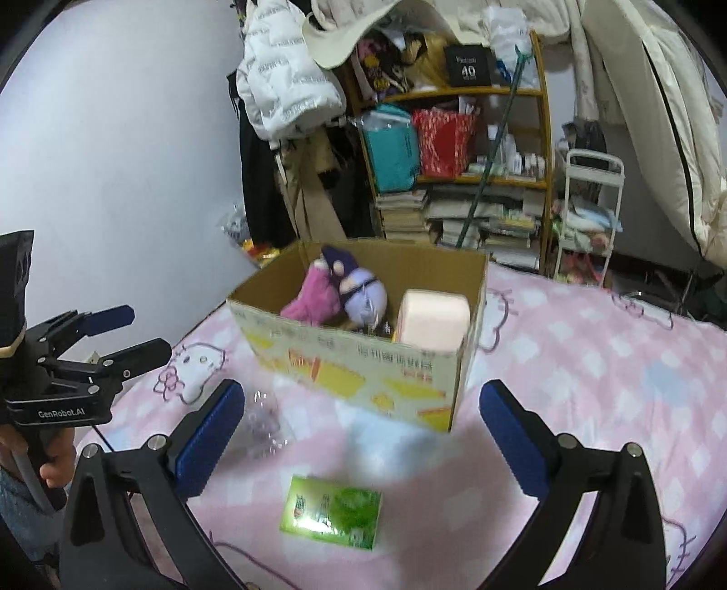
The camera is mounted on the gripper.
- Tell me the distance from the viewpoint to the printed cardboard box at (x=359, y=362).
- Around 21.4 centimetres.
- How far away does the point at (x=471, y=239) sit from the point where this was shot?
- Around 102.7 centimetres.
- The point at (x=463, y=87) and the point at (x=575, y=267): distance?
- Around 77.7 centimetres.
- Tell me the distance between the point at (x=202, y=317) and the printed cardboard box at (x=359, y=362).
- Around 121.7 centimetres.
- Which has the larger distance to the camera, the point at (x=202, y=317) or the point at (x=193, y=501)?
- The point at (x=202, y=317).
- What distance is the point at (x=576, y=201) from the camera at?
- Around 69.6 centimetres.
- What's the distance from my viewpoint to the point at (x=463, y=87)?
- Around 67.1 centimetres.
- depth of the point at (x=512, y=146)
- Around 79.0 centimetres.
